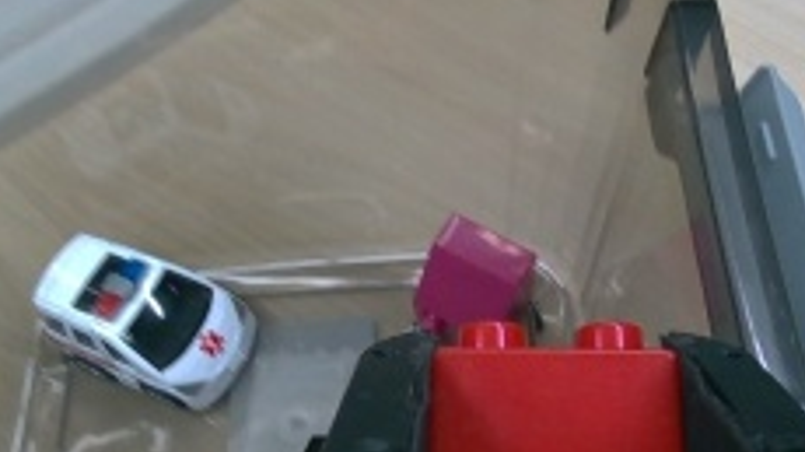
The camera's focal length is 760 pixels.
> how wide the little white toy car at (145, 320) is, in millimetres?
43 mm
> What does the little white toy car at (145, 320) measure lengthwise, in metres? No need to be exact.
0.07 m
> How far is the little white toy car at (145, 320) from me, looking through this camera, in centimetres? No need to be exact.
24 cm
